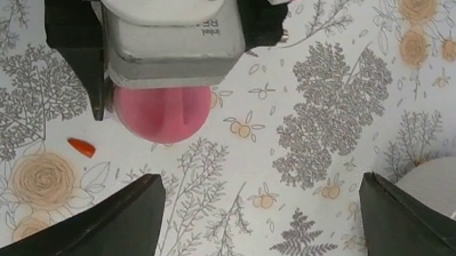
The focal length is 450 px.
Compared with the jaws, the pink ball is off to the left.
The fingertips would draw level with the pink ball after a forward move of 2.6 inches.
